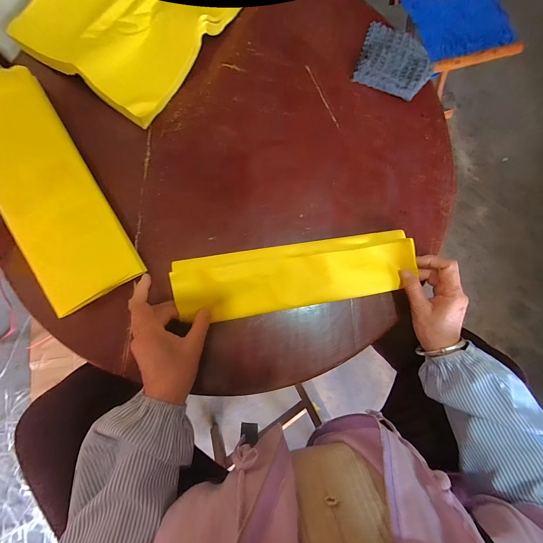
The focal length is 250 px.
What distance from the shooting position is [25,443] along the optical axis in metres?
0.34

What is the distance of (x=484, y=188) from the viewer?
1031 mm

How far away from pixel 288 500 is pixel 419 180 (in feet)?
1.57

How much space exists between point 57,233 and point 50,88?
0.27 m

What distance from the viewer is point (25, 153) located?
1.126 feet

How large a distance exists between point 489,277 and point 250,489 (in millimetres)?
1193

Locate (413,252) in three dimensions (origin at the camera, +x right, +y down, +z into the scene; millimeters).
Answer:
(206, -28, 369)

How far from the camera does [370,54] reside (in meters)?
0.44

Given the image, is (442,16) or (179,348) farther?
(442,16)

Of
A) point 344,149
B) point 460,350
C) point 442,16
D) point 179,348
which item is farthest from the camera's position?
point 442,16

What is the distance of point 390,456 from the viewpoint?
245 millimetres

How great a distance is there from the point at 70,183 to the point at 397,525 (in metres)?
0.52

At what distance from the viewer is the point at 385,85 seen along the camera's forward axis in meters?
0.43

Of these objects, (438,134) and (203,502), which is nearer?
(203,502)

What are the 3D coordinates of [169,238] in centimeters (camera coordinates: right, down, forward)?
(-15.4, -5.0, 38.4)

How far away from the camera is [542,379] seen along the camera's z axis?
1030 millimetres

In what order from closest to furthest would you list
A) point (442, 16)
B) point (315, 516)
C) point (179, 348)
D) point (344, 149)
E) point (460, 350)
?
point (315, 516) < point (179, 348) < point (460, 350) < point (344, 149) < point (442, 16)

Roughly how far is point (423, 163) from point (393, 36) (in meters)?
0.24

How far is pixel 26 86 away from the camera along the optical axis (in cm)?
35.9

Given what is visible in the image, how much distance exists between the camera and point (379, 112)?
1.441ft

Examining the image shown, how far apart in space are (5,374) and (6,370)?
14 mm

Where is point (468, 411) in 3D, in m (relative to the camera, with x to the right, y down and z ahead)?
(0.248, 0.177, 0.320)
